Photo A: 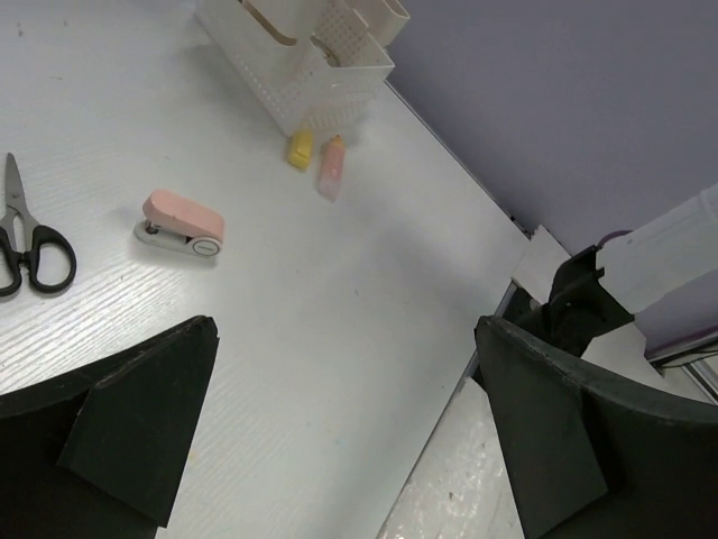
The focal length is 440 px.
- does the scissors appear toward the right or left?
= left
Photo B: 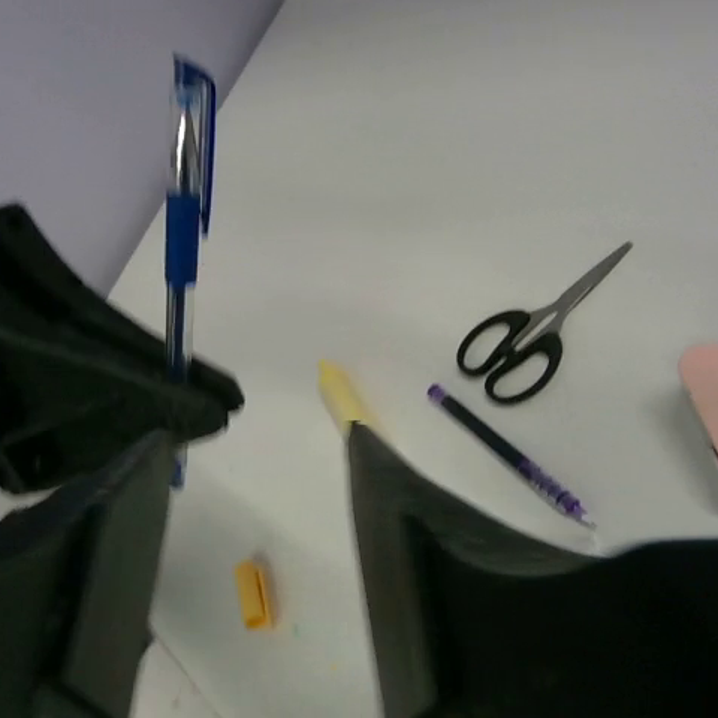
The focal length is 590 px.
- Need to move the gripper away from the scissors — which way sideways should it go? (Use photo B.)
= left
